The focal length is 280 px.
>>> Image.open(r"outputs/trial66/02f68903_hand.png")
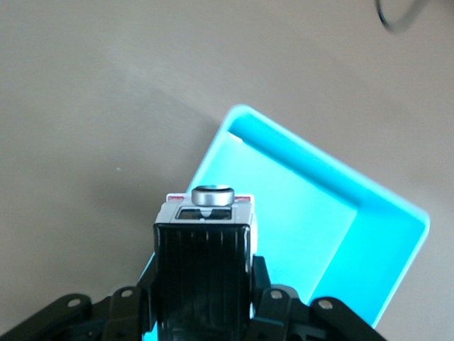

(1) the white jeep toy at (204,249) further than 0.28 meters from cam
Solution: No.
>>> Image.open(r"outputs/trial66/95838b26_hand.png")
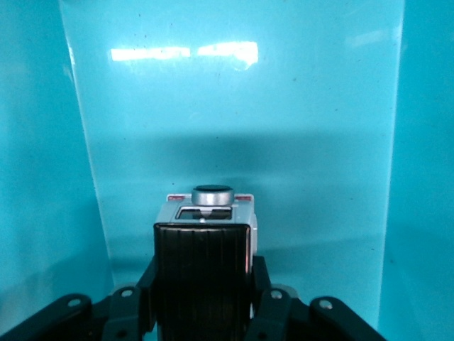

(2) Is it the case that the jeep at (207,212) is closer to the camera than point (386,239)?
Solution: Yes.
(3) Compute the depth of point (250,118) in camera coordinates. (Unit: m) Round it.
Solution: Around 0.19 meters.
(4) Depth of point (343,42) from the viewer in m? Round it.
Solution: Around 0.18 meters.
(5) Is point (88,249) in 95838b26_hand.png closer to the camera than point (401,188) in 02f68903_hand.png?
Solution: Yes.
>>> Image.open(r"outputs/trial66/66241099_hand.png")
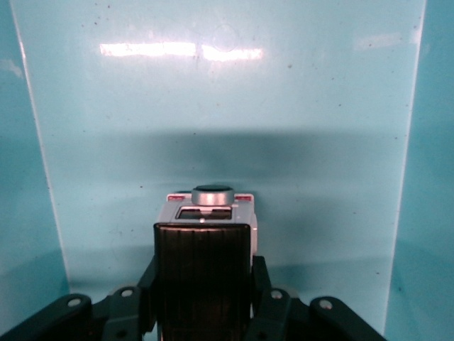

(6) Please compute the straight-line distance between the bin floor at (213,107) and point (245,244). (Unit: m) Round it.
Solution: Around 0.08 meters.
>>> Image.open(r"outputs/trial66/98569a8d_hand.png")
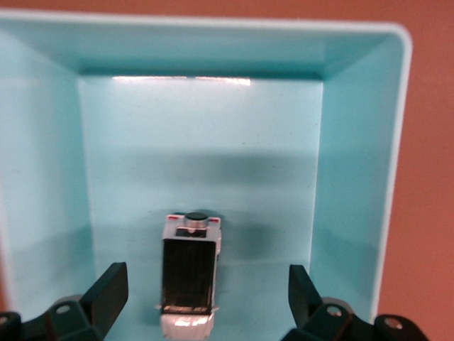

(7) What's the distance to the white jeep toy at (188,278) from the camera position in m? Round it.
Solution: Around 0.22 meters.
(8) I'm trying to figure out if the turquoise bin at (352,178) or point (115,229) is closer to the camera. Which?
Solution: The turquoise bin at (352,178).
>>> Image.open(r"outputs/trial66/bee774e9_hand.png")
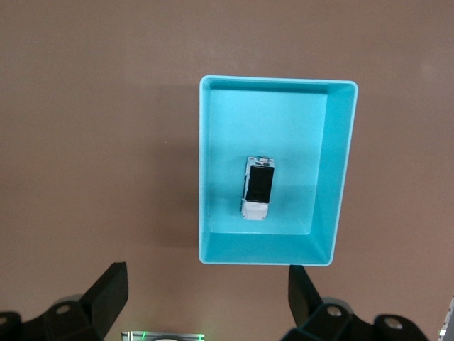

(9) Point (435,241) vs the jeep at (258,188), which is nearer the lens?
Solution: The jeep at (258,188).
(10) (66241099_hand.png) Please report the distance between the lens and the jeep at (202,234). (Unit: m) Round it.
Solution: Around 0.12 meters.
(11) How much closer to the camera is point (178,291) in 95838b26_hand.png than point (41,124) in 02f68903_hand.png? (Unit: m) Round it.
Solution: 0.18 meters.
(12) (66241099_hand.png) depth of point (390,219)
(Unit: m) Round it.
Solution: Around 0.18 meters.
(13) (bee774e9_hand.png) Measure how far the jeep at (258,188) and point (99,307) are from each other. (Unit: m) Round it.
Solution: Around 0.41 meters.
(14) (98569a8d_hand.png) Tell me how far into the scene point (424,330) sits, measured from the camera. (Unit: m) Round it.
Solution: Around 0.31 meters.
